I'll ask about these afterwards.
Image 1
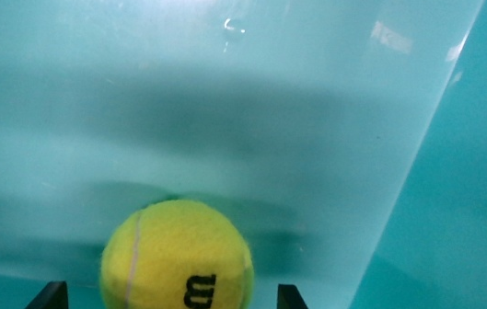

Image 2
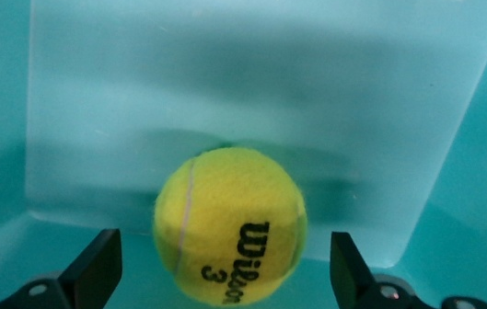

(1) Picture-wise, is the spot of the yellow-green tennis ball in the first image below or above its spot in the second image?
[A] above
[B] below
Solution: [B] below
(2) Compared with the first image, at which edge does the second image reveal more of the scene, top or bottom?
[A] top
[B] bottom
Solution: [B] bottom
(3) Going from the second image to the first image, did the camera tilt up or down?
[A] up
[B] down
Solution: [A] up
